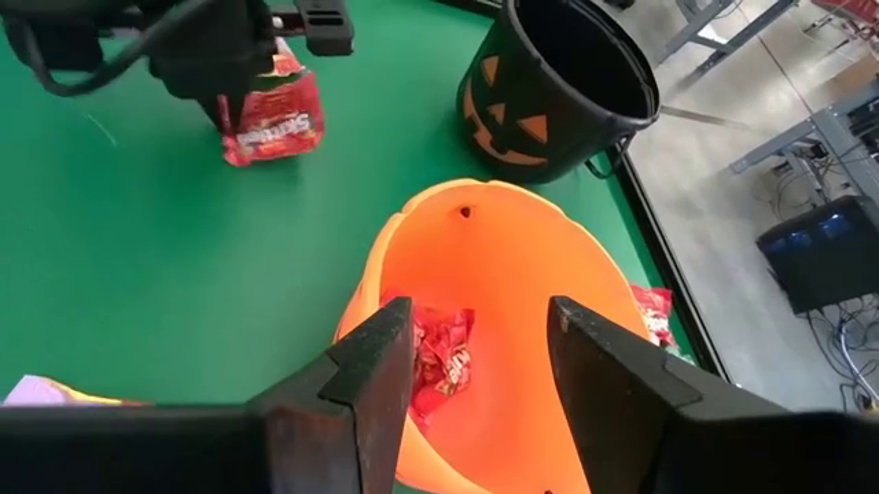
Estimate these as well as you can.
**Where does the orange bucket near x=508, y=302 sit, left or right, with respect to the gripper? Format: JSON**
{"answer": "right"}

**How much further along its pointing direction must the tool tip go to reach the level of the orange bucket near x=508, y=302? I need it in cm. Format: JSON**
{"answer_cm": 19.4}

